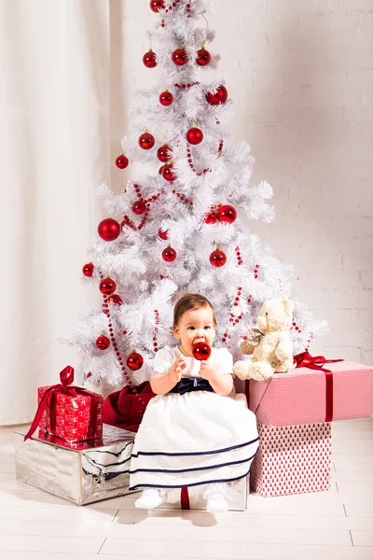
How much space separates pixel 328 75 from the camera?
3.35 m

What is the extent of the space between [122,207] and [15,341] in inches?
38.5

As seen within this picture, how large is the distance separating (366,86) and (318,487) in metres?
1.88

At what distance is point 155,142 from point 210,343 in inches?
33.7

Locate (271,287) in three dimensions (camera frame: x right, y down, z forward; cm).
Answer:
(30, 3, 259)

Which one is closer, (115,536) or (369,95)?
(115,536)

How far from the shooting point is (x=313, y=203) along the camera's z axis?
338 cm

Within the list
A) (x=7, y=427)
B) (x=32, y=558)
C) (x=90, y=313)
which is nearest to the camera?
(x=32, y=558)

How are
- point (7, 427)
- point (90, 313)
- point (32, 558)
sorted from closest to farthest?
point (32, 558) < point (90, 313) < point (7, 427)

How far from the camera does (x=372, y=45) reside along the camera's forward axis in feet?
11.0

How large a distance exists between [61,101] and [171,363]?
1.59 metres

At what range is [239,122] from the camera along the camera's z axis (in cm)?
339

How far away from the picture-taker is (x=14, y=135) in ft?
10.6

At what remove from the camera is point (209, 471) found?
6.81ft

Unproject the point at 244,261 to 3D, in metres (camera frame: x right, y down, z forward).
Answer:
(0.21, -0.06, 2.62)

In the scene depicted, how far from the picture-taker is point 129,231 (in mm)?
2635

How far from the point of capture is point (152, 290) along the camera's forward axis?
8.61 ft

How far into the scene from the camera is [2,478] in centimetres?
247

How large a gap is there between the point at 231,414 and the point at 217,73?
1845 millimetres

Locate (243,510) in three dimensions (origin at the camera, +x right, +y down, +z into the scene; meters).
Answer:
(0.17, 0.66, 2.13)

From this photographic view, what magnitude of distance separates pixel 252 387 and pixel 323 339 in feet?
4.00

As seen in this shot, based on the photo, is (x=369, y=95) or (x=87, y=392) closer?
(x=87, y=392)
